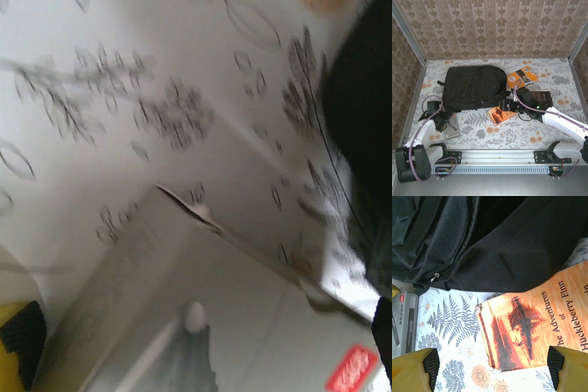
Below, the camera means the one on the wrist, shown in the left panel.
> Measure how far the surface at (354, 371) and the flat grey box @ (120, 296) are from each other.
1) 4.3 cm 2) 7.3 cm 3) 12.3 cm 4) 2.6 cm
2
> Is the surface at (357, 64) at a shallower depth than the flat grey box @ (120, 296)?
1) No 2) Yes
1
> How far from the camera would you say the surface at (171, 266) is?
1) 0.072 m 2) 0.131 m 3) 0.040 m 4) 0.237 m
1
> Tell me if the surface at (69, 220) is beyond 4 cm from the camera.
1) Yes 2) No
1
